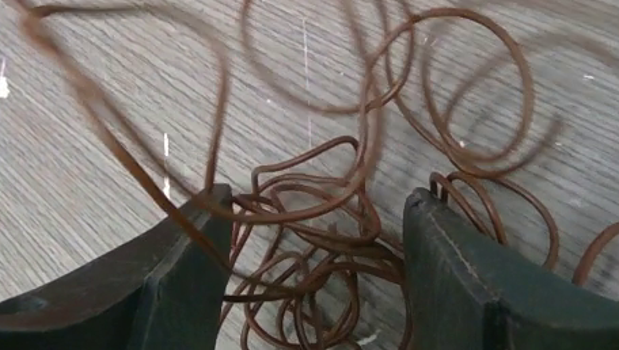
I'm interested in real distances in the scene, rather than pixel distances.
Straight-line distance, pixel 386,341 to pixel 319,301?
21 millimetres
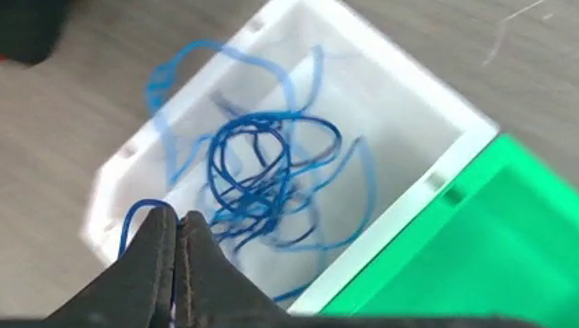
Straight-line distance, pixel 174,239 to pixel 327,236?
232 millimetres
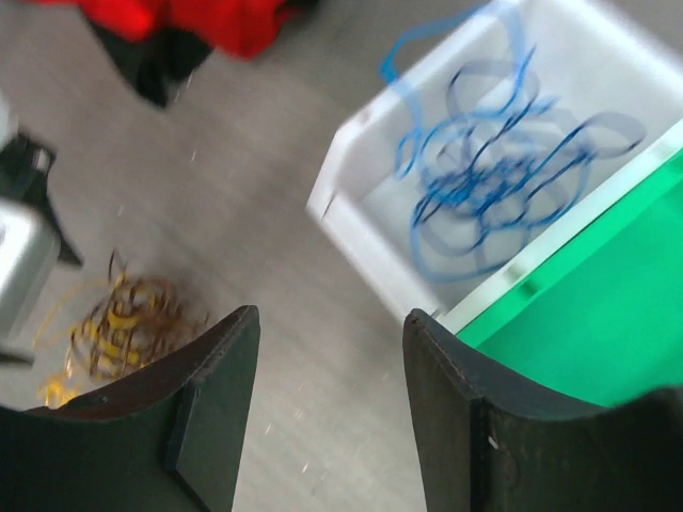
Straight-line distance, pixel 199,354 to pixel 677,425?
87 millimetres
